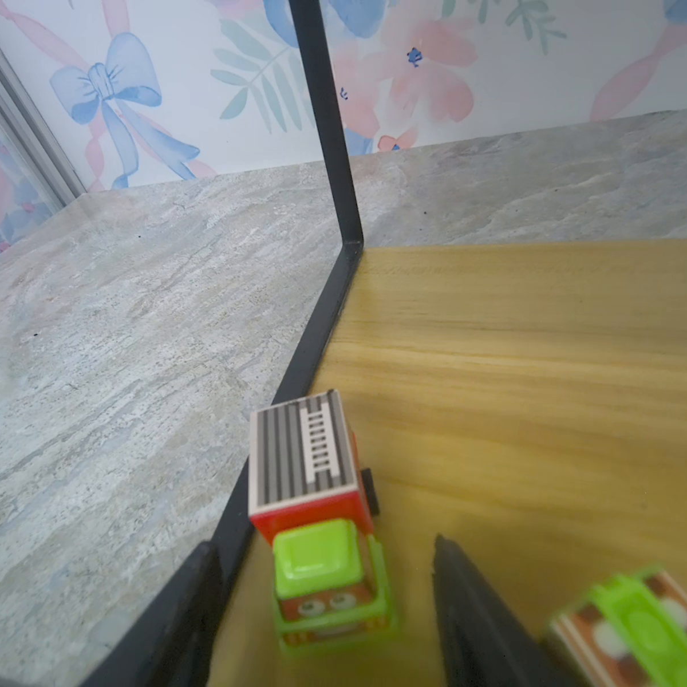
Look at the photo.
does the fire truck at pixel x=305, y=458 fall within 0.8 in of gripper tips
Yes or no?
no

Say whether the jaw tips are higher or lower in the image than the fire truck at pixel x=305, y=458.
lower

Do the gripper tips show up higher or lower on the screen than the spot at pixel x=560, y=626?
higher

